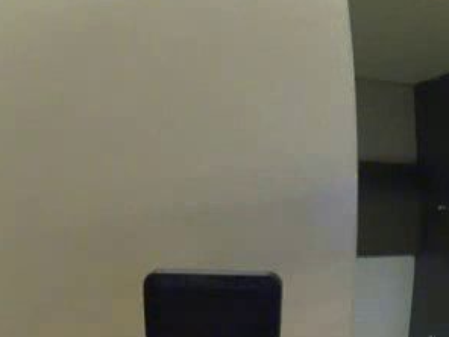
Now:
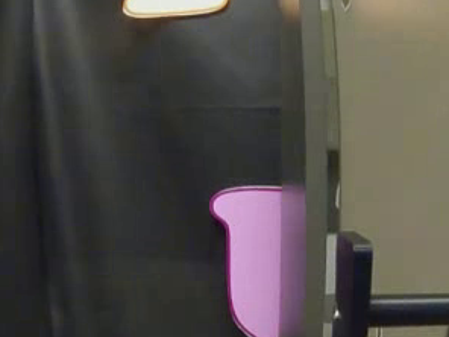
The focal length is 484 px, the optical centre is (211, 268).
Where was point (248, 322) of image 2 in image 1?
out of view
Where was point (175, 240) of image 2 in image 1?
out of view
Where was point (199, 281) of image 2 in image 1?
out of view
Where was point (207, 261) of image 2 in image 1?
out of view
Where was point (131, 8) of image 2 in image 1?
out of view
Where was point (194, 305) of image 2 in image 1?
out of view
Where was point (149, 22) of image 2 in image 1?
out of view
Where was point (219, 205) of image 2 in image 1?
out of view
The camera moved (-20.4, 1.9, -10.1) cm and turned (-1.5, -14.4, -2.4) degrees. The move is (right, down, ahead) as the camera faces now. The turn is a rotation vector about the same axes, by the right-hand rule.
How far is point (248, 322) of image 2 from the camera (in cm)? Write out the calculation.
In image 1: out of view, so can't triangulate
Depth ≈ 68.1 cm
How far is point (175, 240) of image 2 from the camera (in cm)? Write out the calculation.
In image 1: out of view, so can't triangulate
Depth ≈ 66.6 cm
